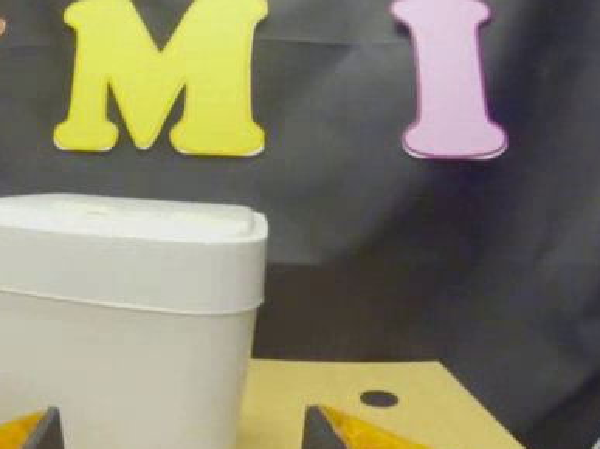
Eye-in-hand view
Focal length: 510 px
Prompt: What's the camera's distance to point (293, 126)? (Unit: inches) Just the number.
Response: 28.7

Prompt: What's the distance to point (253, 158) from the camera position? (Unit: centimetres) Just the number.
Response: 73.3

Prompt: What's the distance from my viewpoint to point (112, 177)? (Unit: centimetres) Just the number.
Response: 73.2

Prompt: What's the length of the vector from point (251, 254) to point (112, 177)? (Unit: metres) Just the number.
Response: 0.537

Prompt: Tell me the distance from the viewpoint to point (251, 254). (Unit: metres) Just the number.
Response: 0.277

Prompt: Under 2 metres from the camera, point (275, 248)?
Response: Yes.

